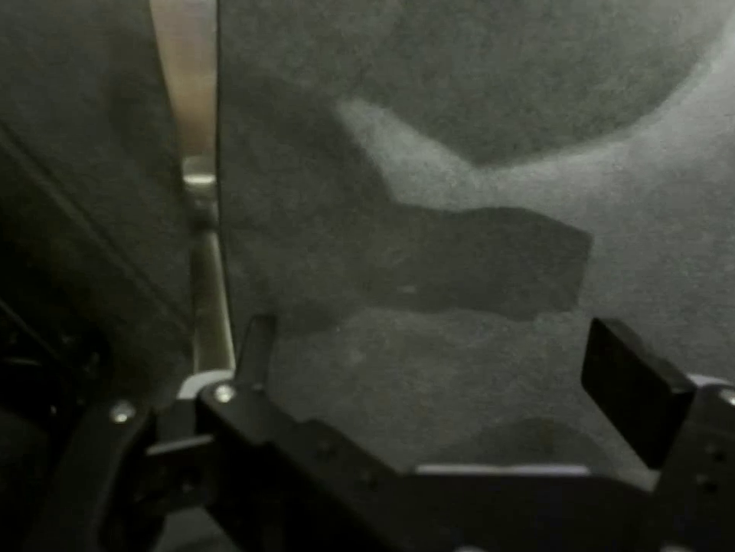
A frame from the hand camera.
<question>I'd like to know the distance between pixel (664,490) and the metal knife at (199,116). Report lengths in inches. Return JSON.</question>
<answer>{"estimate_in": 5.6}</answer>
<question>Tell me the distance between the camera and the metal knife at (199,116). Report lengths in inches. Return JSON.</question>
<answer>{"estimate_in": 6.4}</answer>
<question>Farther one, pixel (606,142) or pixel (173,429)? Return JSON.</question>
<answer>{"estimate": "pixel (606,142)"}</answer>
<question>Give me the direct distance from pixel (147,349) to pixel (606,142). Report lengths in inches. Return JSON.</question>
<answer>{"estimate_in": 6.4}</answer>
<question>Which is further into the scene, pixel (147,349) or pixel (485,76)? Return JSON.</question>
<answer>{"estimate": "pixel (147,349)"}</answer>
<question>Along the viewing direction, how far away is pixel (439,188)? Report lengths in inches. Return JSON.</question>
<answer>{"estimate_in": 6.9}</answer>
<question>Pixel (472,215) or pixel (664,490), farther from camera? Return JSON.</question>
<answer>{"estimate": "pixel (472,215)"}</answer>
